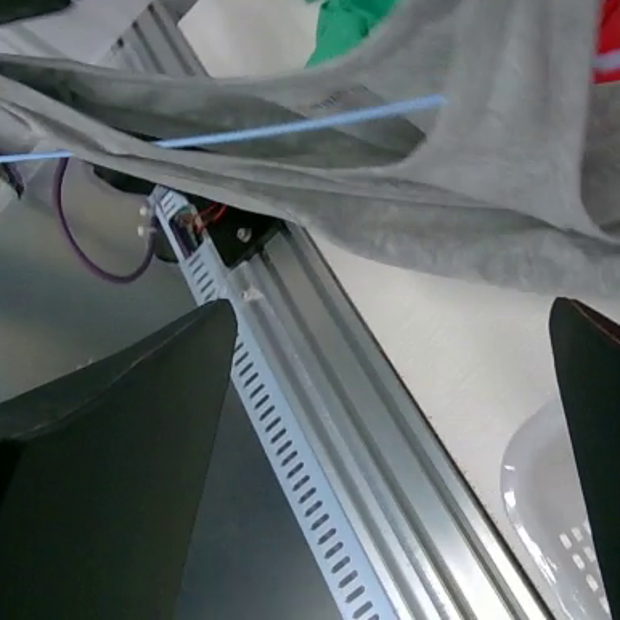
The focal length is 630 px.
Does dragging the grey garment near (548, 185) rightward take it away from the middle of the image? Yes.
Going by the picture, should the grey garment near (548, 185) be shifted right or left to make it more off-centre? Right.
